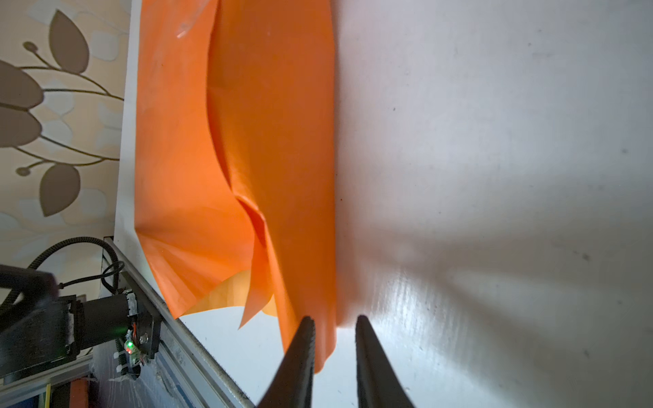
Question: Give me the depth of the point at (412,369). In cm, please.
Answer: 12.3 centimeters.

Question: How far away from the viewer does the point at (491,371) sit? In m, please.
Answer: 0.103 meters.

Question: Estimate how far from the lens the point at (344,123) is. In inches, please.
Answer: 6.0 inches.

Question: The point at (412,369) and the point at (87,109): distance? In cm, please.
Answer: 78.6 centimeters.

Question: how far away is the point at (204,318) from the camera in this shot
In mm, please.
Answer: 258 millimeters.

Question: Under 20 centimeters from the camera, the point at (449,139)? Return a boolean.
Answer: True

